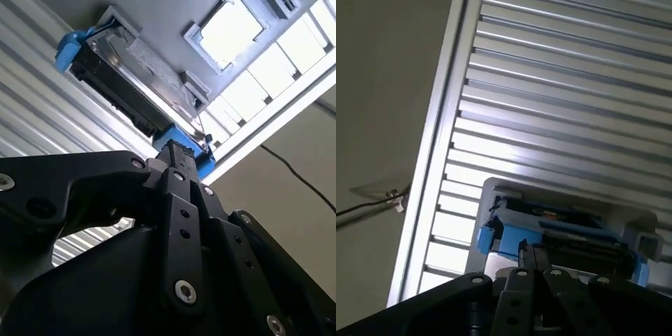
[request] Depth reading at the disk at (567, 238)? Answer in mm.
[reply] Roughly 192 mm from the viewpoint.
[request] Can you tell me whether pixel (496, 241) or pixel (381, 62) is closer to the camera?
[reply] Should be pixel (496, 241).
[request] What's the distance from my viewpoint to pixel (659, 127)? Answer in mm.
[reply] 332 mm or so.
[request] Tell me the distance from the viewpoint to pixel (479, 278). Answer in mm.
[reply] About 107 mm.
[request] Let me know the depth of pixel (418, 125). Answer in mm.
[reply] Its depth is about 1120 mm.
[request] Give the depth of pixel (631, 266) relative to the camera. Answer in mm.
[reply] Its depth is about 183 mm.
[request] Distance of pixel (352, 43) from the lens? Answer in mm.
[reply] The camera is 1132 mm from pixel (352, 43).
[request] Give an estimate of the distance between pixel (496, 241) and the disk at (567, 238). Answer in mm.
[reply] About 50 mm, straight-line.
